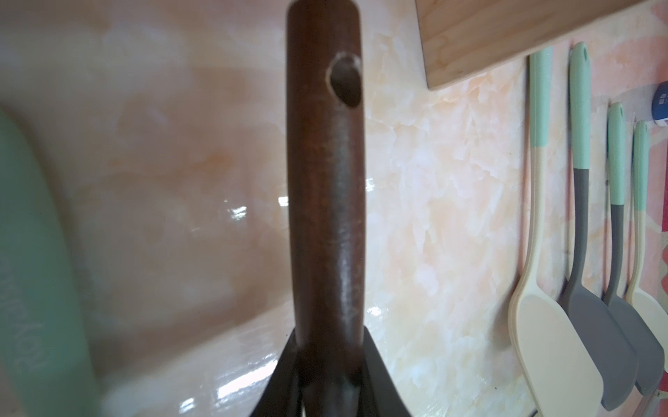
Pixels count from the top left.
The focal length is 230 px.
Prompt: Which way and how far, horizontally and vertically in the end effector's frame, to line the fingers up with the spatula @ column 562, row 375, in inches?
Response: 7.2 inches right, then 4.2 inches down

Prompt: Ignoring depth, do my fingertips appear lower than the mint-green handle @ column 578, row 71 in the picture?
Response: yes

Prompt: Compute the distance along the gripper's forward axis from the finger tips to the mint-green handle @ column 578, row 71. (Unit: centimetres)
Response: 18.3 centimetres

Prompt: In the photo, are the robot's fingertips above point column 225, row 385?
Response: yes

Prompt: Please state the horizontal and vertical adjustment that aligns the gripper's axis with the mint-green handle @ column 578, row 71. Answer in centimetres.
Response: 23.2 centimetres right, then 9.3 centimetres up

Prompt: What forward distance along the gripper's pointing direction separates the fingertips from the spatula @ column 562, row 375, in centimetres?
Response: 4.4 centimetres

